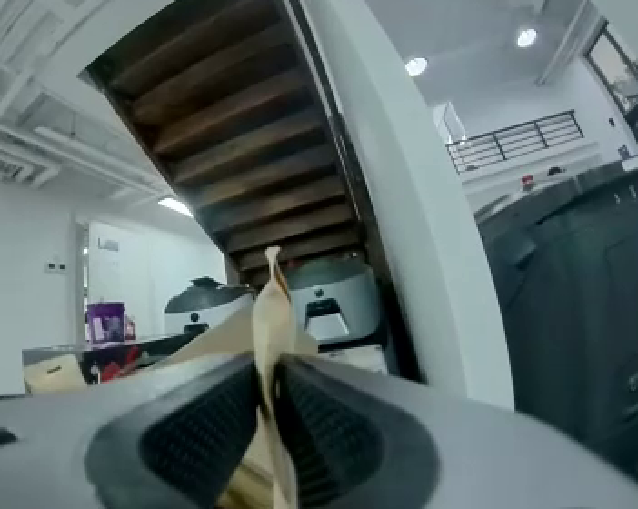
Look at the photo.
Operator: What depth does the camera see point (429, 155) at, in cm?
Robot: Around 55.1 cm
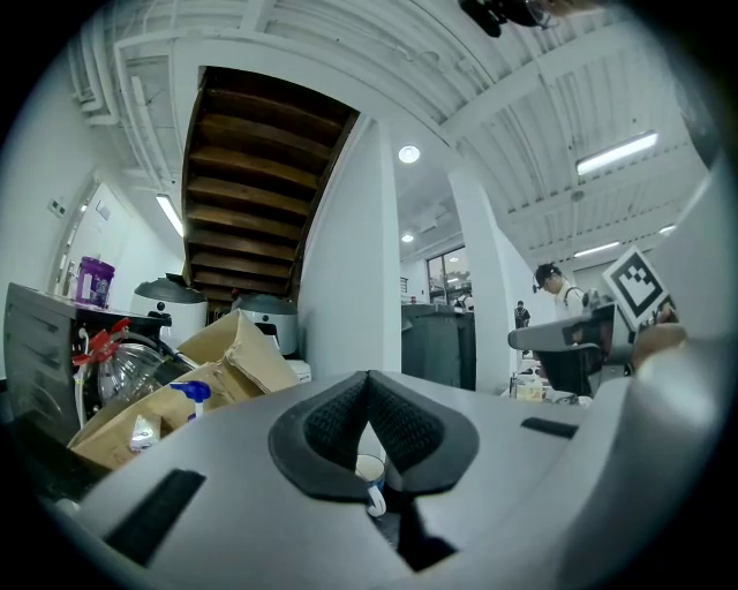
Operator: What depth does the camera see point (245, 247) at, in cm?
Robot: Around 154.8 cm
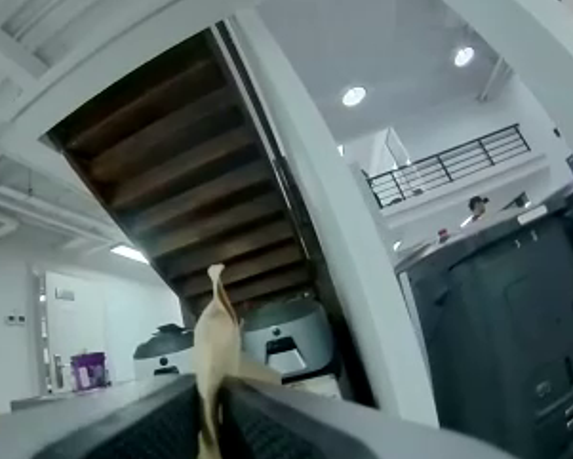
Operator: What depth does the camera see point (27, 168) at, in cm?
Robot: Around 164.9 cm
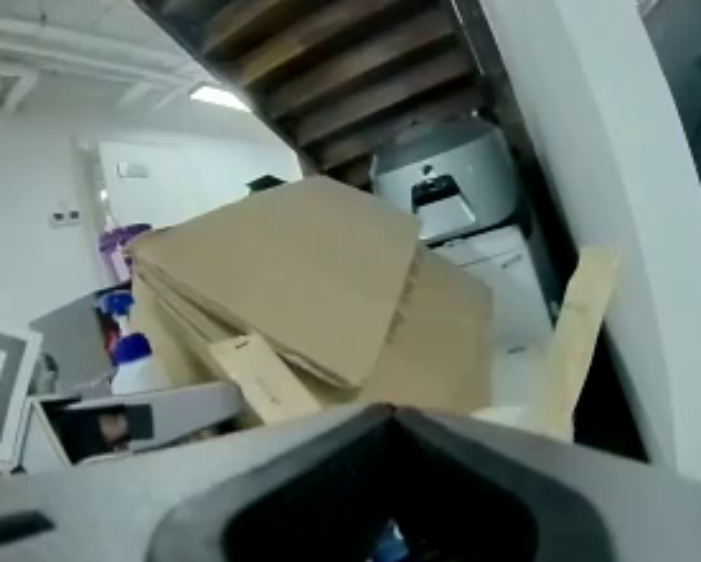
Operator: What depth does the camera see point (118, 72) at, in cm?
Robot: Around 211.8 cm
